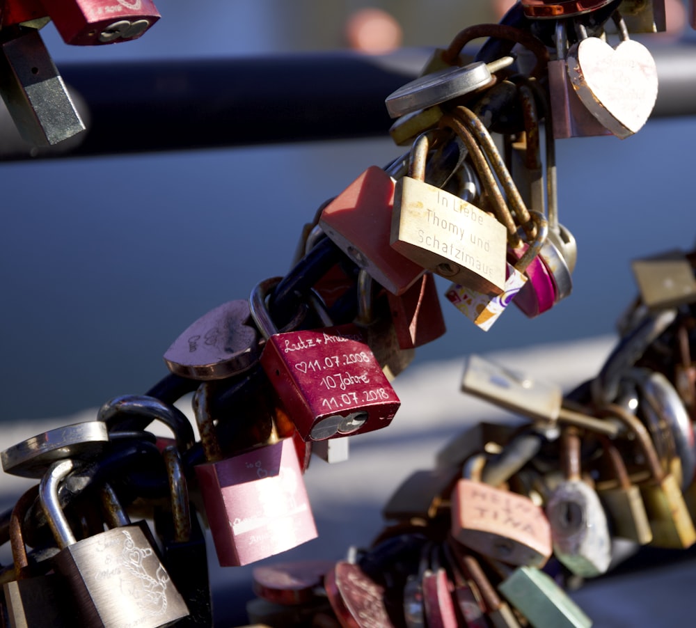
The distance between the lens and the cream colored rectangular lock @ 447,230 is 46.2 cm.
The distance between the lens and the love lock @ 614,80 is 48.9 cm.
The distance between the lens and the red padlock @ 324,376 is 47.0 cm.
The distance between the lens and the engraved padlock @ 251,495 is 49.5 cm.
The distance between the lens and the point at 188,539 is 48.8 cm.
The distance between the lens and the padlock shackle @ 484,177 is 48.3 cm.
